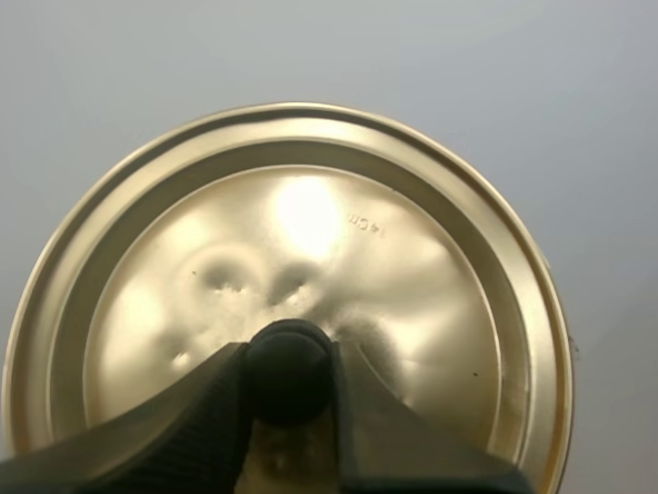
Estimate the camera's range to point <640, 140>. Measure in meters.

0.401 m

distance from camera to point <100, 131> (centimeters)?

35.3 cm

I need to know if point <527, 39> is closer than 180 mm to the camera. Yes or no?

no

